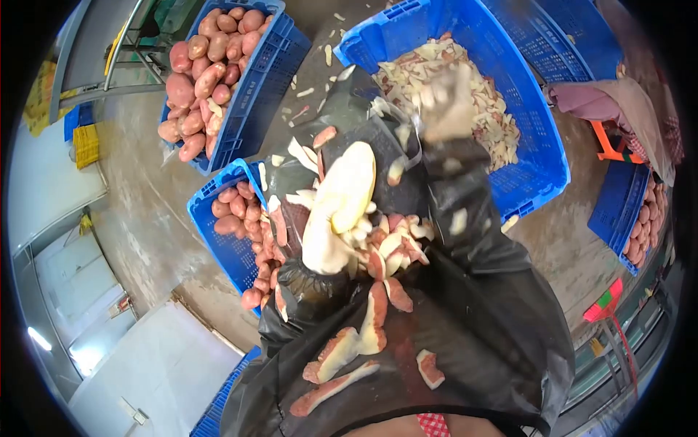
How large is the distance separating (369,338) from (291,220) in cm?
25.4

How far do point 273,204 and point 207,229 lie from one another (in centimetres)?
53.8

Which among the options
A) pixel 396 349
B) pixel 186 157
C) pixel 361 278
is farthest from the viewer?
pixel 186 157

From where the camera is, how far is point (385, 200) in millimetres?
329

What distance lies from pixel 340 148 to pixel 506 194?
1.585 feet

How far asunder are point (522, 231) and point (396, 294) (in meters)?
0.754

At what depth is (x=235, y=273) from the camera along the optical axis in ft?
2.555

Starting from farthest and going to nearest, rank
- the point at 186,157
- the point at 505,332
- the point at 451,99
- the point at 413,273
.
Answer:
the point at 186,157 → the point at 413,273 → the point at 451,99 → the point at 505,332

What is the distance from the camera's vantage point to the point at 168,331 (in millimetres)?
1332

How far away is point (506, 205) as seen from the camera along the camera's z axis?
467 millimetres

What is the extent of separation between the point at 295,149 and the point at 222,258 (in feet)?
2.028

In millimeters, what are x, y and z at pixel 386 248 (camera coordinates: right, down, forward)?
(53, 51, 327)

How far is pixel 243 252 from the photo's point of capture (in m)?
0.860

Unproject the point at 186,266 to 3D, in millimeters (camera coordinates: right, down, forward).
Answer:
(-1246, 395, 1321)

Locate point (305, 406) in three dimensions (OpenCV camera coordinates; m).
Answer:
(-0.043, 0.184, 0.150)

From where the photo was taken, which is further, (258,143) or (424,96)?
(258,143)

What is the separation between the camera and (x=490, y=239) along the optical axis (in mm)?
279

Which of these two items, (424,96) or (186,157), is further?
(186,157)

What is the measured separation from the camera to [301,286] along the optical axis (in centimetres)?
26.9

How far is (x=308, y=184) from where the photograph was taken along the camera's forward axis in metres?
0.391

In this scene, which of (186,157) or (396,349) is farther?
(186,157)

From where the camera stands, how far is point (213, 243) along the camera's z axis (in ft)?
2.438

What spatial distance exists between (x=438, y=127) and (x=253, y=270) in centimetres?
86.2
